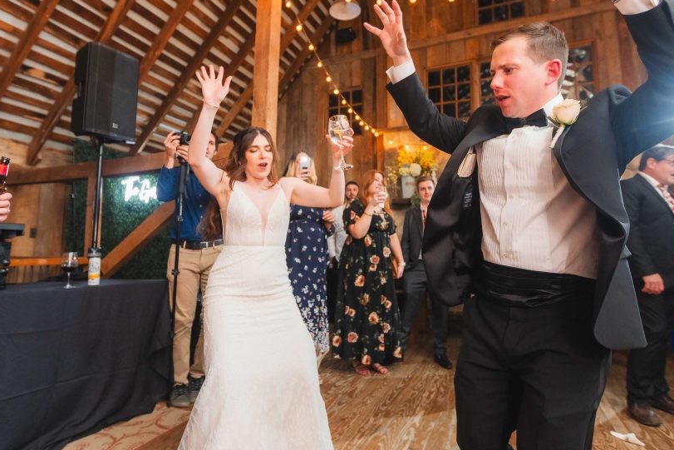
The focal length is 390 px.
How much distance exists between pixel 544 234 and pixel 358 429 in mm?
1795

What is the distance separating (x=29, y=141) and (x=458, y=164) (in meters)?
7.06

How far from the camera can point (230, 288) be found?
6.04 ft

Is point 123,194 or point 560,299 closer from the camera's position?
point 560,299

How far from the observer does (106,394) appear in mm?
2383

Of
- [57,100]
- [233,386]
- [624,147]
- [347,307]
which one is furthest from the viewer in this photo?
[57,100]

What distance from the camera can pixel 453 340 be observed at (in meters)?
4.60

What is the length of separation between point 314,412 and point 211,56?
6726 millimetres

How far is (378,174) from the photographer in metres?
3.26

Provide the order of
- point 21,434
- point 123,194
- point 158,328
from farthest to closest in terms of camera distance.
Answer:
point 123,194 → point 158,328 → point 21,434

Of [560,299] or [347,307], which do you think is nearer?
[560,299]

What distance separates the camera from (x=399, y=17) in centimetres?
125

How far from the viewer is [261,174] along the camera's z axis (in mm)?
2020

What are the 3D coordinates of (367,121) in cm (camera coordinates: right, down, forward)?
(61, -201, 759)

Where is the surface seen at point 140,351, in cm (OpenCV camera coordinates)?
(-123, 79, 256)

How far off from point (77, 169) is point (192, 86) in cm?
322

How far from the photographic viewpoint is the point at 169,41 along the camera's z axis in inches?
246

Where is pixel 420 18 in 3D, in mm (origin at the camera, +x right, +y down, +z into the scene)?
(1536, -3749, 7016)

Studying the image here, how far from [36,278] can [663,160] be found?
25.5ft

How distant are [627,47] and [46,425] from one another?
765 cm

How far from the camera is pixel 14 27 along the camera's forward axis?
4809 millimetres

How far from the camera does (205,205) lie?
2841 mm

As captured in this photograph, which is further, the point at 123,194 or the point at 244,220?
the point at 123,194
